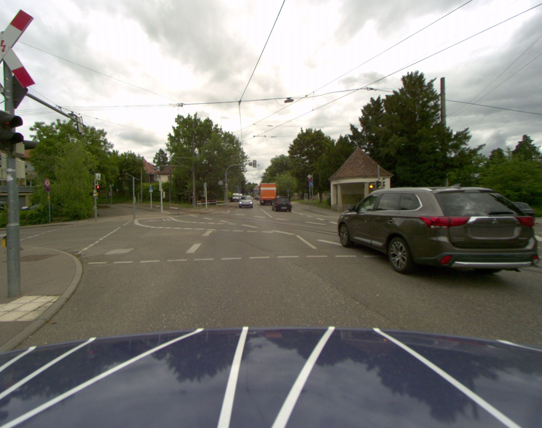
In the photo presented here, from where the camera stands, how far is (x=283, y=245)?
8831 mm

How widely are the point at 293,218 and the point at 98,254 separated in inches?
506

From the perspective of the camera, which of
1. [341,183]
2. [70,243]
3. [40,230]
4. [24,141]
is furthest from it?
[24,141]

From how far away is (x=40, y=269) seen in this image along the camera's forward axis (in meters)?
6.08

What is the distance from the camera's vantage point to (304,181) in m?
41.0

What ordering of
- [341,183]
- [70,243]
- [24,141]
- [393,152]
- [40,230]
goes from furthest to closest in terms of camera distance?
[24,141] > [341,183] > [393,152] > [40,230] > [70,243]

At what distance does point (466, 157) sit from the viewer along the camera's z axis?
21.4 meters

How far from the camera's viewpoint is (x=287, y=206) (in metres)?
25.1

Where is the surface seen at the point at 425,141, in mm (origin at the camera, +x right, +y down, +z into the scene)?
(12274, -5885, 21572)

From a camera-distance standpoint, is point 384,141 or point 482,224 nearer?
point 482,224

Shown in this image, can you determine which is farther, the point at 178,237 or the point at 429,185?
the point at 429,185

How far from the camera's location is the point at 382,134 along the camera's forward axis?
23192 millimetres

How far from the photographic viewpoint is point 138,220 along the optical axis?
19.2 metres

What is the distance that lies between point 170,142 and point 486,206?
136 ft

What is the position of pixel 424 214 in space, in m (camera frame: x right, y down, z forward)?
(2.92, -0.01, 5.25)

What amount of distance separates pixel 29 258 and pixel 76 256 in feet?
4.30

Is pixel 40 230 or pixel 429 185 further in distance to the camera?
pixel 429 185

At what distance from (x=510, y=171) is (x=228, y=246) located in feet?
94.8

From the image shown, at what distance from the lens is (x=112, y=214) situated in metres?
25.2

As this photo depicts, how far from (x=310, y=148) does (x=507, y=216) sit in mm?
40258

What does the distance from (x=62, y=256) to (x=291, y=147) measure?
37.5m

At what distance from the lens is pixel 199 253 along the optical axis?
7631 mm

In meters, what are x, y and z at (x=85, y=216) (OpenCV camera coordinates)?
(-16.18, 0.21, 20.61)
